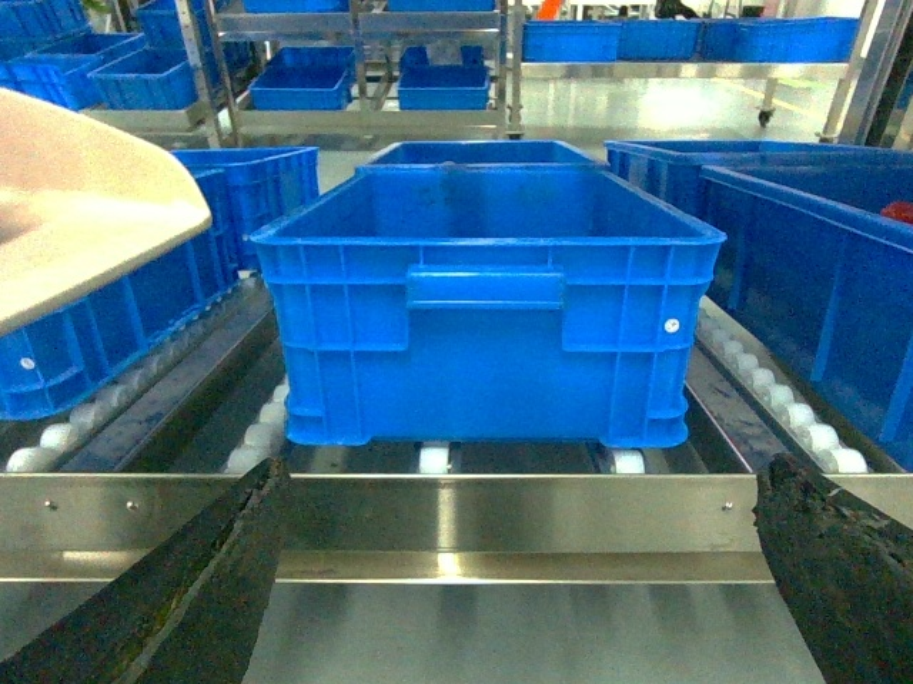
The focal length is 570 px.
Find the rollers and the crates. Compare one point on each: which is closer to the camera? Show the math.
Rollers: pixel (435, 456), depth ≈ 43.7 cm
Crates: pixel (485, 307), depth ≈ 37.5 cm
Compare the depths: 37.5 < 43.7
Answer: crates
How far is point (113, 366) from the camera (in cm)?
56.1
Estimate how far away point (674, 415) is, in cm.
42.3
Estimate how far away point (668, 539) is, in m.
0.399
